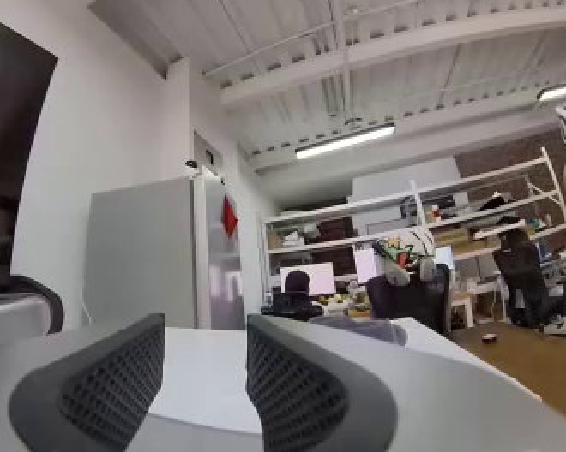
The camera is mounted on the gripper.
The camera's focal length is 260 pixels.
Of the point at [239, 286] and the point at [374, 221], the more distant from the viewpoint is the point at [374, 221].
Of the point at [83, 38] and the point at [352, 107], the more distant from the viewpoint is the point at [352, 107].
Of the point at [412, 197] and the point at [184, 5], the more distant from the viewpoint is the point at [412, 197].
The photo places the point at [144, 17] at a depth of 4.4 ft.
